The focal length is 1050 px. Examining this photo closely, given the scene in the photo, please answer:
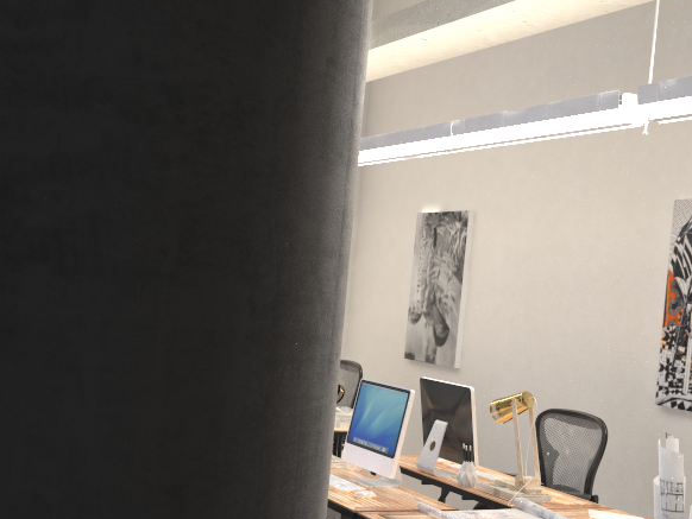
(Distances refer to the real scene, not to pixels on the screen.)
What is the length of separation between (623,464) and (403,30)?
9.42ft

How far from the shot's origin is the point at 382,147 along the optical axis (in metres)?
6.00

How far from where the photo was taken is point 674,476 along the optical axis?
404 centimetres

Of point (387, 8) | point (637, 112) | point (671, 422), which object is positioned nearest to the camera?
point (637, 112)

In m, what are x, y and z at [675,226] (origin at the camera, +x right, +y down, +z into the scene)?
(1.88, -0.19, 6.07)

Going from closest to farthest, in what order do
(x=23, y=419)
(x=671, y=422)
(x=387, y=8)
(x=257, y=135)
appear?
(x=23, y=419) → (x=257, y=135) → (x=671, y=422) → (x=387, y=8)

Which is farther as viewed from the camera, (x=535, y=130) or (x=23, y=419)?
(x=535, y=130)

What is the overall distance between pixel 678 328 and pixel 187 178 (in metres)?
5.55

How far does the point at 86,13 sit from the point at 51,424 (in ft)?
1.01

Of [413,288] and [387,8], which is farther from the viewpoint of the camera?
[387,8]

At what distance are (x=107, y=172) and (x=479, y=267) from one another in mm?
7116

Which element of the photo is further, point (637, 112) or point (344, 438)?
point (344, 438)

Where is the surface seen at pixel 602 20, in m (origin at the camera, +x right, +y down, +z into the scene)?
(1.64, -1.53, 6.90)

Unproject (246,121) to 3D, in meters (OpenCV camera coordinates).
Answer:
(-0.08, -0.11, 0.84)

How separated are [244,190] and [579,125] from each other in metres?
3.86

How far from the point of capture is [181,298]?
813 millimetres

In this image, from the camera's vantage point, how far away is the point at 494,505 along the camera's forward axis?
4.89m

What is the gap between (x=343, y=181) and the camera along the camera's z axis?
96cm

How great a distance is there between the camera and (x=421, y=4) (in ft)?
19.5

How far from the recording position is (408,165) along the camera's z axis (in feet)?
29.1

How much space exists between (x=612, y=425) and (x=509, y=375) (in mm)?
1083

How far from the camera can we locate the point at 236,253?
841mm

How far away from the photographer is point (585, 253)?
6798mm
